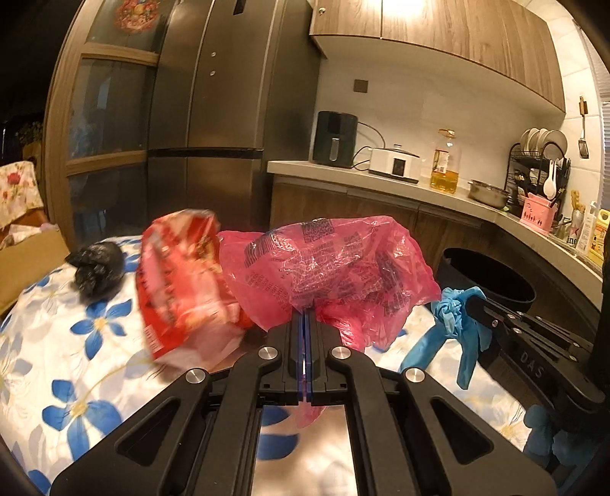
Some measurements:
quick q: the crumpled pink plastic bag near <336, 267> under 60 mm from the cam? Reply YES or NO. NO
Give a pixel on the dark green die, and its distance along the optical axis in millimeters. The camera can't see the dark green die from here.
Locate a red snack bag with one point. <178, 282>
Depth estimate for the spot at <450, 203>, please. roughly 769 mm
